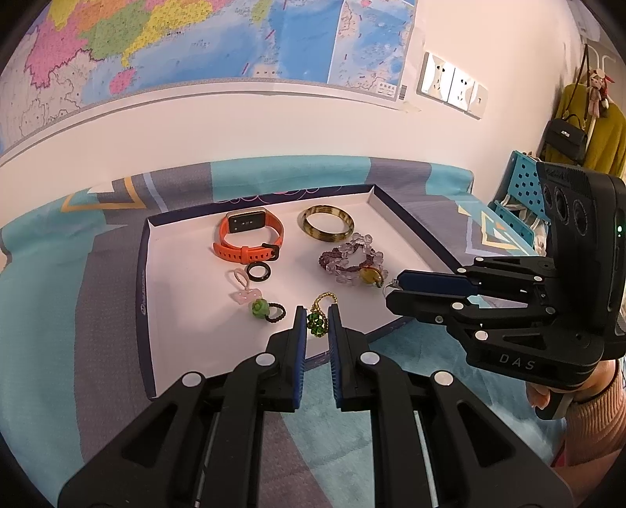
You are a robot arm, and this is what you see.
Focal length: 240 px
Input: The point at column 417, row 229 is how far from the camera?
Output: 27.5 centimeters
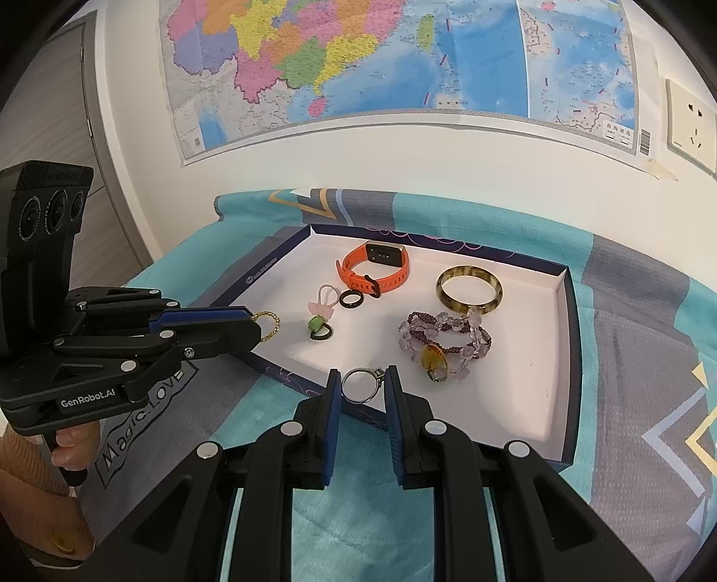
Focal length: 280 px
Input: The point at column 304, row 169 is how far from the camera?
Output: 39.4 centimeters
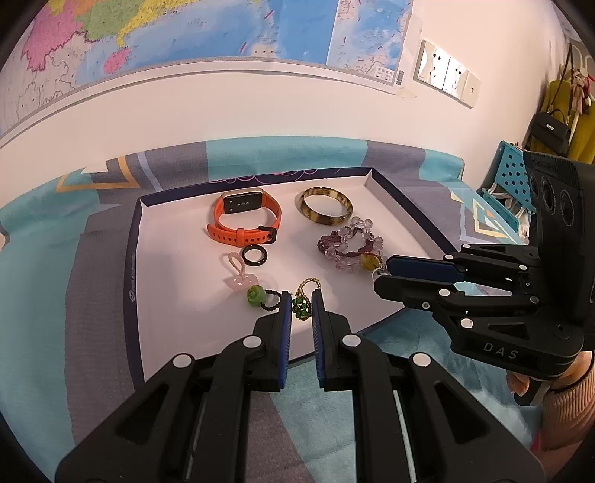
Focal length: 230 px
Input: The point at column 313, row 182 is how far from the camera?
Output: 27.3 centimeters
